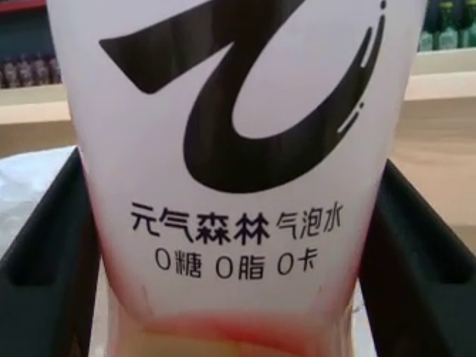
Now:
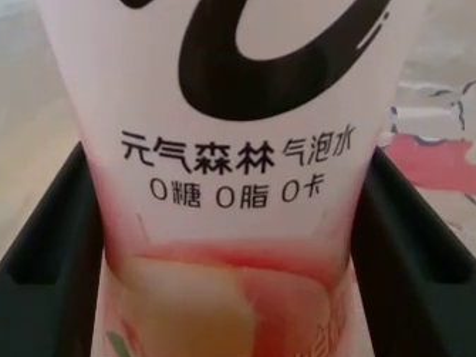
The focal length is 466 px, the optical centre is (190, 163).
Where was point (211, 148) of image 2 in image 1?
moved
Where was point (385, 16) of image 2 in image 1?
on the gripper
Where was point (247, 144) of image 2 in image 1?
moved
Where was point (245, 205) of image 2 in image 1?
moved
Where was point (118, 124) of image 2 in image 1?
moved
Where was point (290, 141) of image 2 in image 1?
moved
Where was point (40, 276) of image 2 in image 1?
on the gripper
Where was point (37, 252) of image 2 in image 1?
on the gripper
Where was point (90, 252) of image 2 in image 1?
on the gripper
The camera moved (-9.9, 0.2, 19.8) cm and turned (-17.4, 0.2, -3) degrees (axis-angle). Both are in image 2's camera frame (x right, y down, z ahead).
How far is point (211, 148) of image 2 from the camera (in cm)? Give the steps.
Match in image 1: it moved, so can't triangulate
Depth ≈ 7.0 cm
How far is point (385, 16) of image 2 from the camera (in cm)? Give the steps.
Match in image 1: it moves with the camera, so can't triangulate
Depth ≈ 6.4 cm
